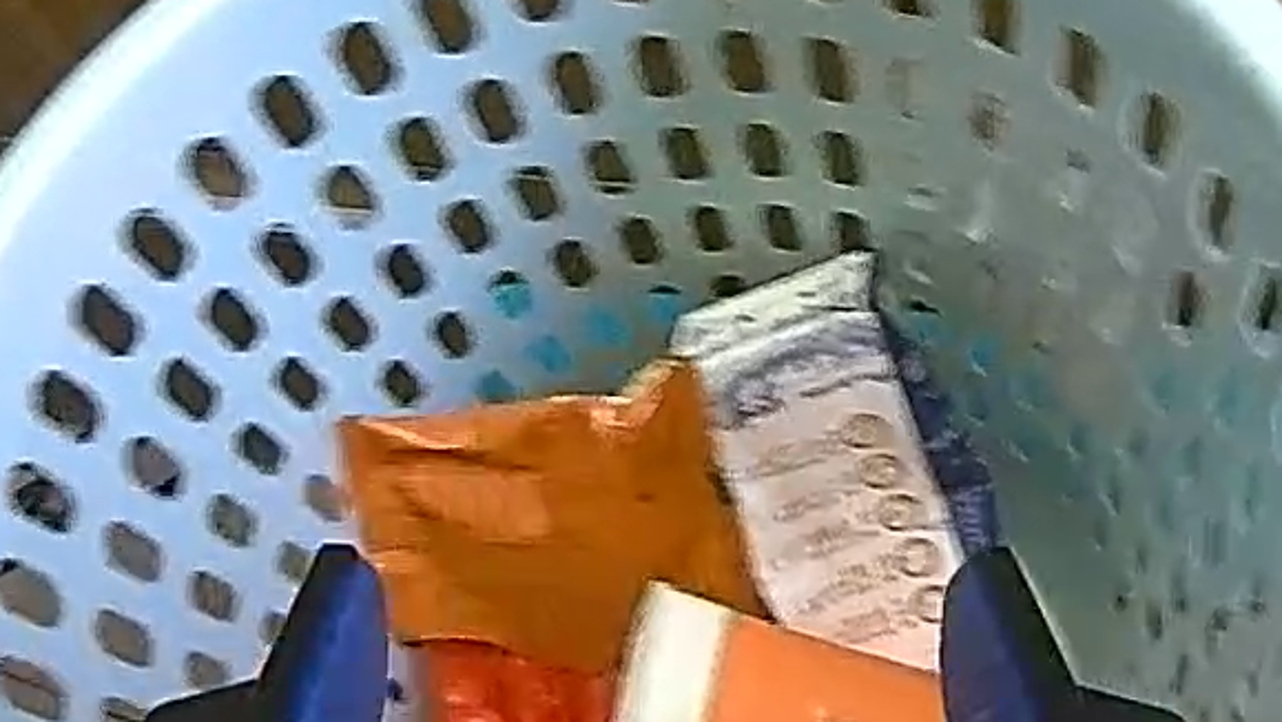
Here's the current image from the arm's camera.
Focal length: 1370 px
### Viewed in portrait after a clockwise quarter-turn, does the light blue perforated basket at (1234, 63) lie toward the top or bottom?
bottom

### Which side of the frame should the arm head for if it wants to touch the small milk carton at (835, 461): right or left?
right

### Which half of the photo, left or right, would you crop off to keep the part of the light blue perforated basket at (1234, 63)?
left

